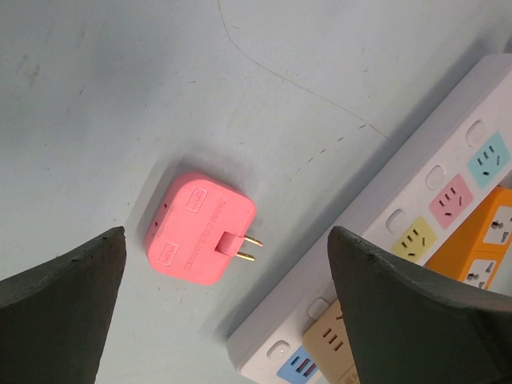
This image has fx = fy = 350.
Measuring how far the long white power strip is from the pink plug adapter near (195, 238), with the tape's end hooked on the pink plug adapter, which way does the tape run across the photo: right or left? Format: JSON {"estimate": "right"}
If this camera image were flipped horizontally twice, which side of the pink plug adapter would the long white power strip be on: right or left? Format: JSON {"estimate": "right"}
